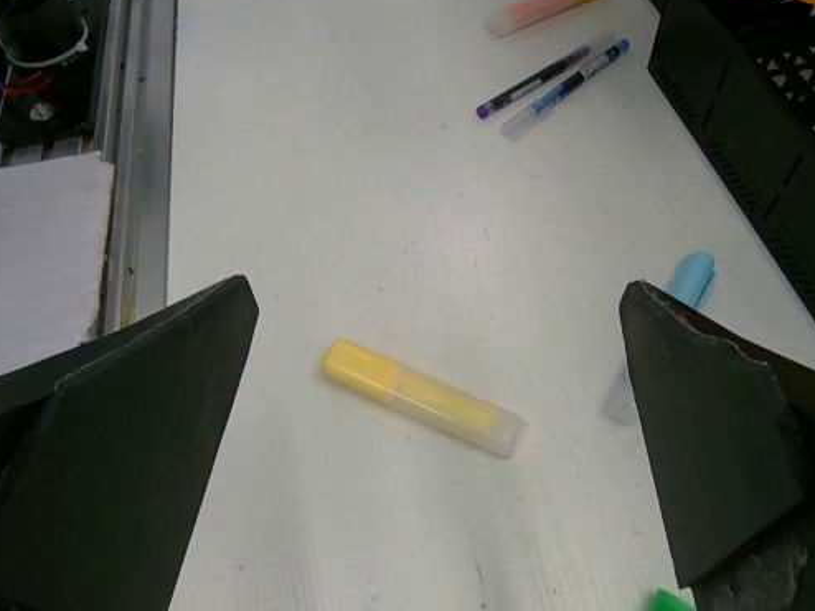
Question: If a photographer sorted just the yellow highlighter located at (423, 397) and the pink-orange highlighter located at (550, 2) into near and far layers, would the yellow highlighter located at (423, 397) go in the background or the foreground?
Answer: The foreground

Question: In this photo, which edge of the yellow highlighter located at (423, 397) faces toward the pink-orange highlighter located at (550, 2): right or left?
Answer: Right

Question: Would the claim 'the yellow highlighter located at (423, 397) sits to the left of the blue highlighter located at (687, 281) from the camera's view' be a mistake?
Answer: No

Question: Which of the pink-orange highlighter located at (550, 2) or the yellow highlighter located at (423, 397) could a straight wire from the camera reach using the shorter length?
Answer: The yellow highlighter

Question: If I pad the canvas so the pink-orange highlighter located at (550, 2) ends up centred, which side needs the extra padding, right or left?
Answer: Right

